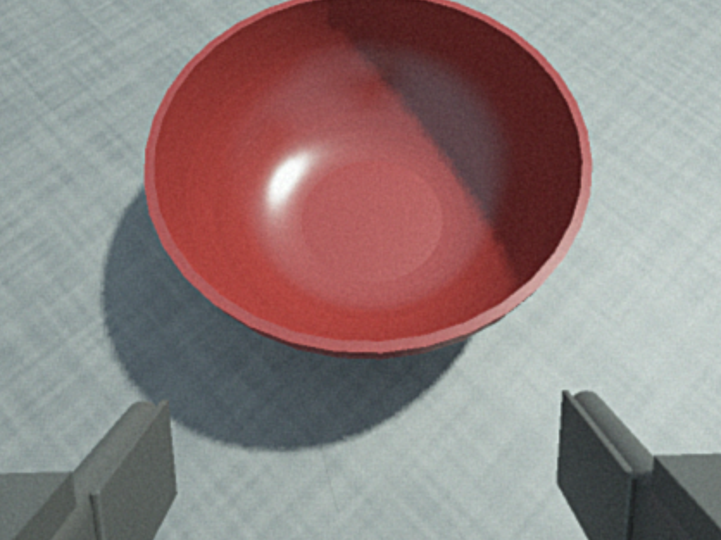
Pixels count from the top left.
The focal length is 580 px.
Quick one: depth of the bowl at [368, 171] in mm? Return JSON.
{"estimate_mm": 234}
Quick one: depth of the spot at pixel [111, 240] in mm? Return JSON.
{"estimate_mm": 228}
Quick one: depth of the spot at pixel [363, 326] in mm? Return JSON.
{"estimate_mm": 195}
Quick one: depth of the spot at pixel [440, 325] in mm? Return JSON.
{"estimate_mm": 186}
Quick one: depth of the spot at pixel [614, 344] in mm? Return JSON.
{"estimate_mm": 203}
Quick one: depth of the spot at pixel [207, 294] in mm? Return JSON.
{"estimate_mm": 160}
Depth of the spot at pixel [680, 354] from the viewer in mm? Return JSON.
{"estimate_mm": 200}
